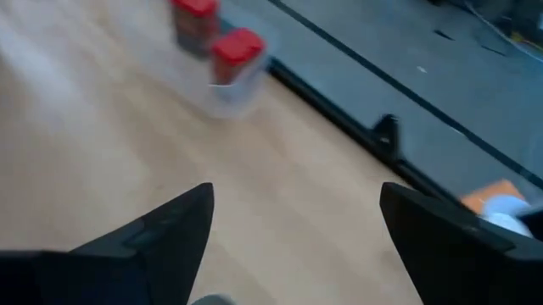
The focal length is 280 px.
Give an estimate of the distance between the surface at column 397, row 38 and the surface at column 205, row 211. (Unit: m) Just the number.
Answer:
2.1
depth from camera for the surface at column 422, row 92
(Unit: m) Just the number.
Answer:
1.6
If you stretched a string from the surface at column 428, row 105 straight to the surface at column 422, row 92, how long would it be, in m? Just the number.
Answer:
0.1
